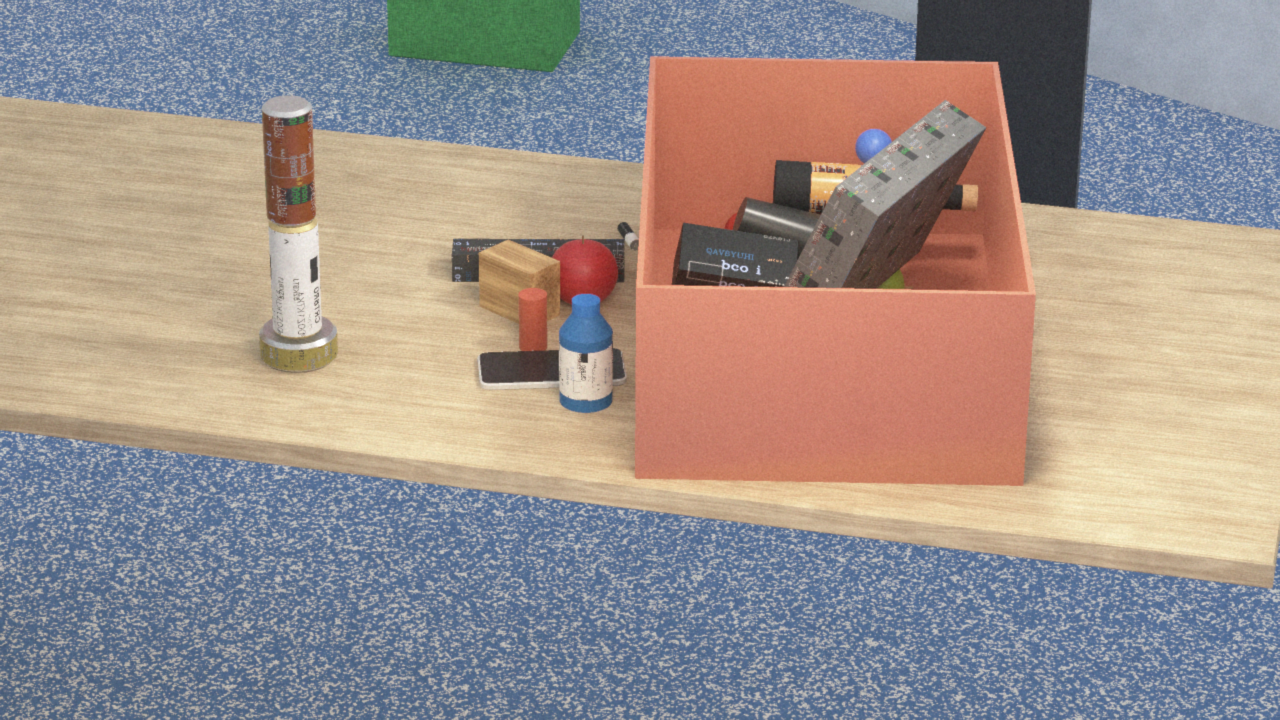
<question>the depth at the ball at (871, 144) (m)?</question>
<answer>4.0 m</answer>
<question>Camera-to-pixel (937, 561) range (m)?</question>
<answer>5.0 m</answer>
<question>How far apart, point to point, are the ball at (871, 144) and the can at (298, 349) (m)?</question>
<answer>0.7 m</answer>
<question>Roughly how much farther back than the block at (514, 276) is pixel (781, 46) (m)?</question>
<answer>2.7 m</answer>
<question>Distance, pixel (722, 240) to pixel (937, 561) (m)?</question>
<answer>1.2 m</answer>
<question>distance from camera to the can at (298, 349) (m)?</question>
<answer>3.8 m</answer>
